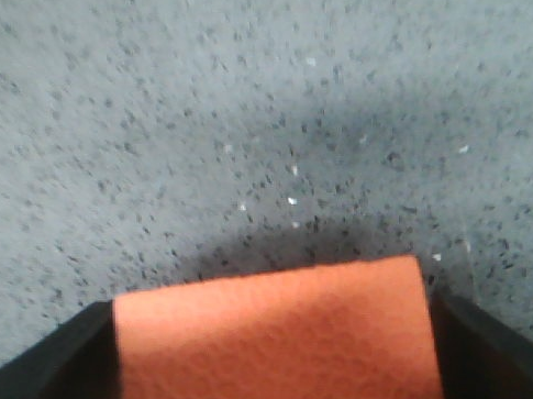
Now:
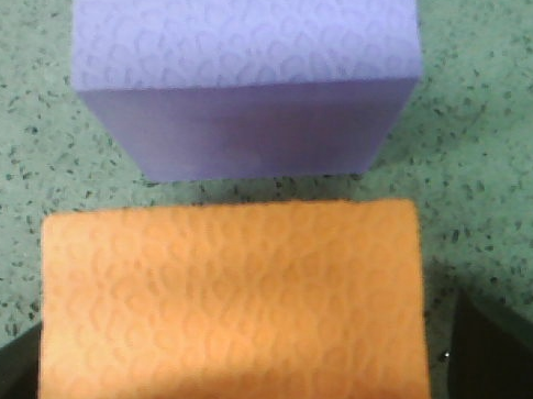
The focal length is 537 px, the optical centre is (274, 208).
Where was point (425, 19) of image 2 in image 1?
out of view
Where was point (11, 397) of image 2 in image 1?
on the gripper
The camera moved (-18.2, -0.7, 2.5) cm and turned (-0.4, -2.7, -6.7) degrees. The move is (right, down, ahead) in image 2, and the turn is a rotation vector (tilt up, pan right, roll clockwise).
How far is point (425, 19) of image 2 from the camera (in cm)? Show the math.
In image 1: out of view, so can't triangulate
Estimated depth ≈ 15.8 cm
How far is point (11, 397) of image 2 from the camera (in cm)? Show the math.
In image 1: it moves with the camera, so can't triangulate
Estimated depth ≈ 7.4 cm
